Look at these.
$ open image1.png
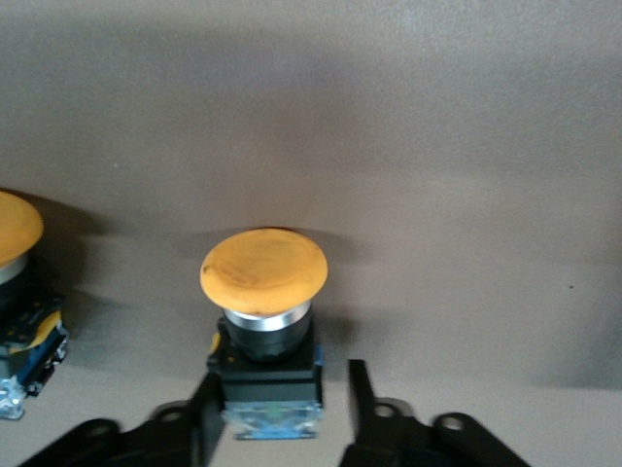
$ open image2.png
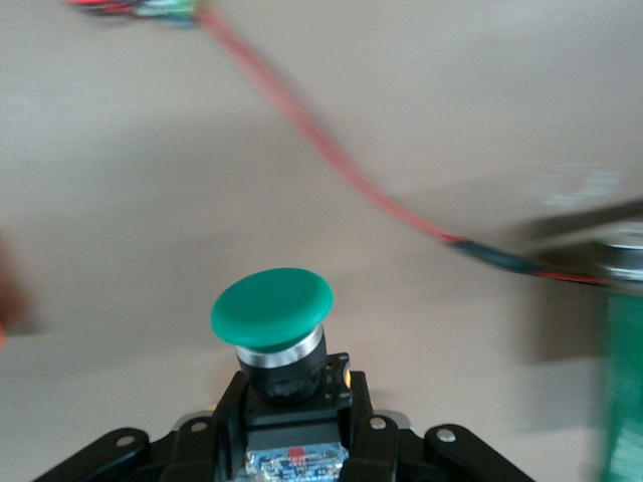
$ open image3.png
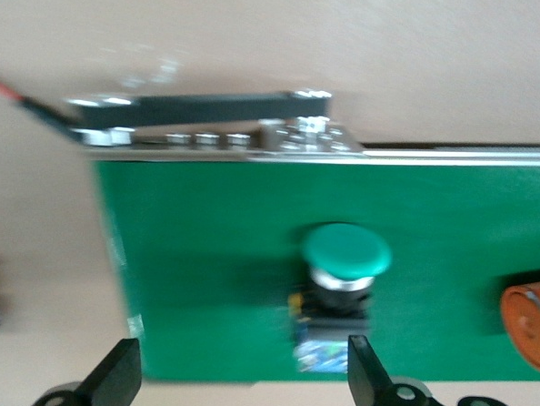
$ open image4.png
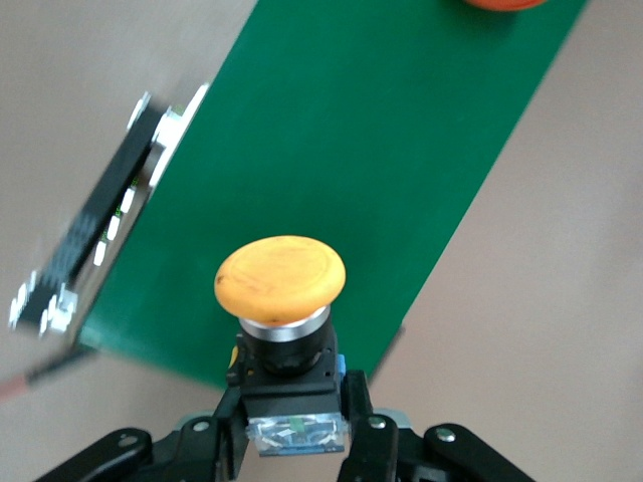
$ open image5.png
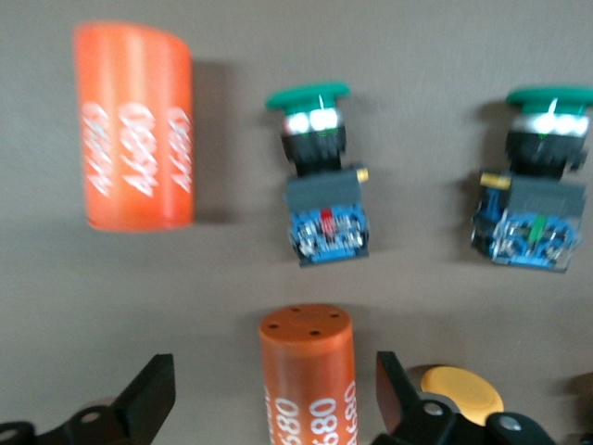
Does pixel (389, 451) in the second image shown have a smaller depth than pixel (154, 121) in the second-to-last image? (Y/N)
Y.
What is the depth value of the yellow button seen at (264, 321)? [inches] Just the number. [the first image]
4.4
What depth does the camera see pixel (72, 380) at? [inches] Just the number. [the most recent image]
8.2
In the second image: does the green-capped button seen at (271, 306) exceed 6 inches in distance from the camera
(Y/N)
N.
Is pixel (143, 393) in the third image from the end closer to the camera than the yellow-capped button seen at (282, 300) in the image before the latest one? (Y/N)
N.
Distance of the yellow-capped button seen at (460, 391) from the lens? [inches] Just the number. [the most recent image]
7.0
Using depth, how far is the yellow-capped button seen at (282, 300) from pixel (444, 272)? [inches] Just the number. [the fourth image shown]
9.1
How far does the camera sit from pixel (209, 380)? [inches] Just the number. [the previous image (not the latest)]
8.1
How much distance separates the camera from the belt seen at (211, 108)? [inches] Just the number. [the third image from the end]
6.7
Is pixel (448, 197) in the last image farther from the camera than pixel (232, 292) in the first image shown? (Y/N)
Y.
